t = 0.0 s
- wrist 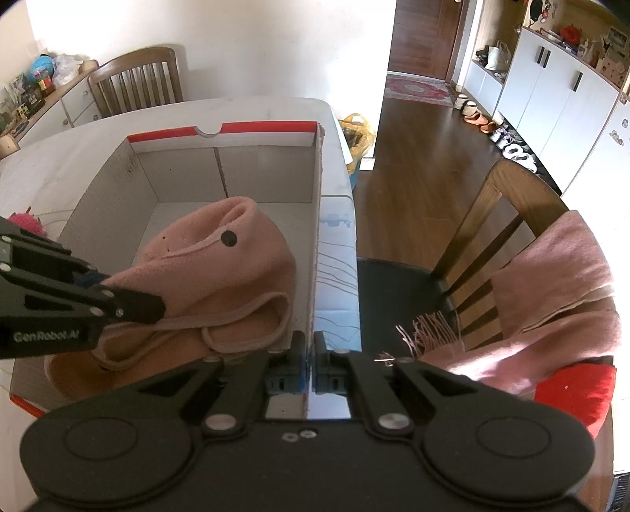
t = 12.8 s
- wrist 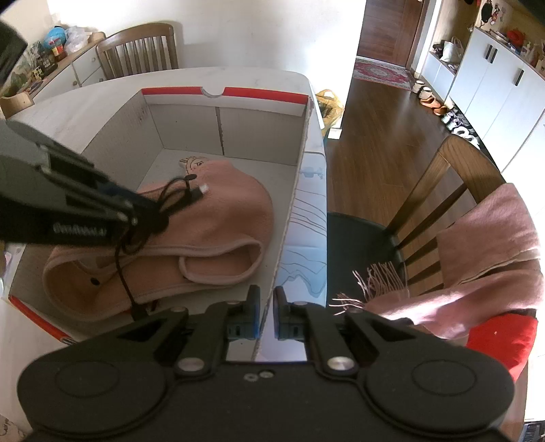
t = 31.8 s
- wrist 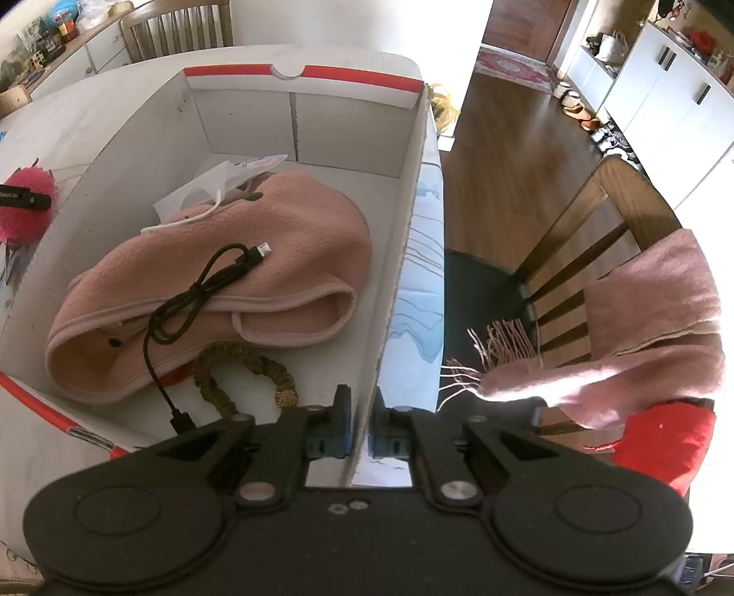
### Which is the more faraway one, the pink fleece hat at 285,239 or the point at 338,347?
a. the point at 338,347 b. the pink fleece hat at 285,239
a. the point at 338,347

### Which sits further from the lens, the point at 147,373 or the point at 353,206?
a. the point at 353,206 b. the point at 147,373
a. the point at 353,206

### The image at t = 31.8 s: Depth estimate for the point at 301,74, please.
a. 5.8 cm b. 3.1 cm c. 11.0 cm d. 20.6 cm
d. 20.6 cm

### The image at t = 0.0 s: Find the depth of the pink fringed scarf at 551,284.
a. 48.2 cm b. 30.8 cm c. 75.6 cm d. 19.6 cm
b. 30.8 cm

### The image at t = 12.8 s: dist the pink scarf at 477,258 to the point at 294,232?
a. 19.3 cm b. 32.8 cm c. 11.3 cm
b. 32.8 cm

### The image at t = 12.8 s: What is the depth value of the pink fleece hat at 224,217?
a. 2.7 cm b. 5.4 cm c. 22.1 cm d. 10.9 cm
c. 22.1 cm

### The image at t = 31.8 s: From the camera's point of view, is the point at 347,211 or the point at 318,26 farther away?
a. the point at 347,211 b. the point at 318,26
b. the point at 318,26

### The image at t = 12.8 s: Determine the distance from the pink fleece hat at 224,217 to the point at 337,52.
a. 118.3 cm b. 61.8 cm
a. 118.3 cm

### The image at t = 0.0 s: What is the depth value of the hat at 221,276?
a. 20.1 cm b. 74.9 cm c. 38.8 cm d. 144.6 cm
a. 20.1 cm

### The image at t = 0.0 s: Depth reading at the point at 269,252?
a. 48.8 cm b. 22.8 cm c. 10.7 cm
b. 22.8 cm

